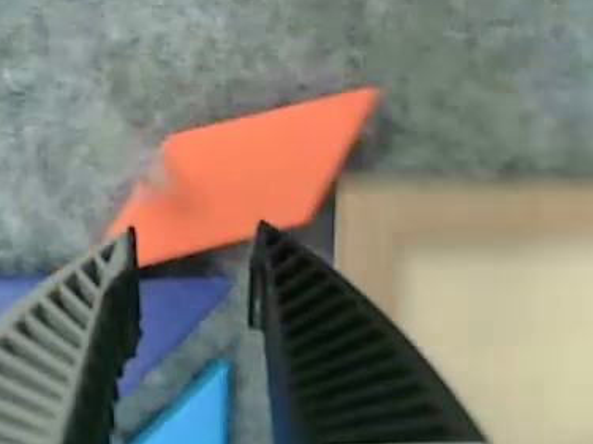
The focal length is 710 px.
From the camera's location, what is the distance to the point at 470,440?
90 millimetres

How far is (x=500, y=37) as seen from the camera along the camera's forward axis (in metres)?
0.17

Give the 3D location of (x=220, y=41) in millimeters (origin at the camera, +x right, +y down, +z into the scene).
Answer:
(-17, -41, 159)

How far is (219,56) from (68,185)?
1.76 inches

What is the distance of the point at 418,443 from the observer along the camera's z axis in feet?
0.29

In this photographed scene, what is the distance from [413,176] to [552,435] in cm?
6.9

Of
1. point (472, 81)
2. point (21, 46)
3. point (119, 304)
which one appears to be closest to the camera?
point (119, 304)

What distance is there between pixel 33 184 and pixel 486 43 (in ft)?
0.36

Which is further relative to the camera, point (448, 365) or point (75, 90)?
point (448, 365)

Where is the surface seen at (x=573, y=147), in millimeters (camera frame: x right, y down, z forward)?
(66, -18, 180)

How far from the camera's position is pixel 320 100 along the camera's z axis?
0.514 ft

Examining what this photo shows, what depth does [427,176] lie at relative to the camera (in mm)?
172

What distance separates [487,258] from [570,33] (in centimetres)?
5.7

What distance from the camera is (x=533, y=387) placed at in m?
0.18

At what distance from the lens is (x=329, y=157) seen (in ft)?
0.52

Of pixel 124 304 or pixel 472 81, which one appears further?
pixel 472 81

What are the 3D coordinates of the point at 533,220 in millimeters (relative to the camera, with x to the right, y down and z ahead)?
(55, -1, 177)

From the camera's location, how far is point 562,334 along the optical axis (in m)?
0.18

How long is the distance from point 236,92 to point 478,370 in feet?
0.28

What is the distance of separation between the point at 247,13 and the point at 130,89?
3.2 cm

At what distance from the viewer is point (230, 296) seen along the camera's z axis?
0.540 feet

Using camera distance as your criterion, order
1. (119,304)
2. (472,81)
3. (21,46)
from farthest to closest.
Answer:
(472,81), (21,46), (119,304)

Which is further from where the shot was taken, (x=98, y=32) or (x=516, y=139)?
(x=516, y=139)
